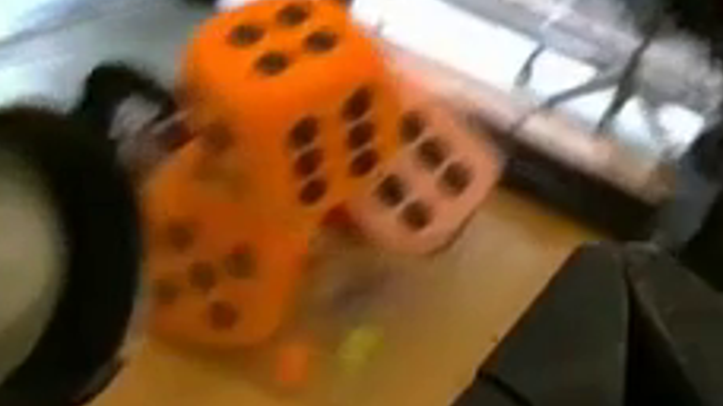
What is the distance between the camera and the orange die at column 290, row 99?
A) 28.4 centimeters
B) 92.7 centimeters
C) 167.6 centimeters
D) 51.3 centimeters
D
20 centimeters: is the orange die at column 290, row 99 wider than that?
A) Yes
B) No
B
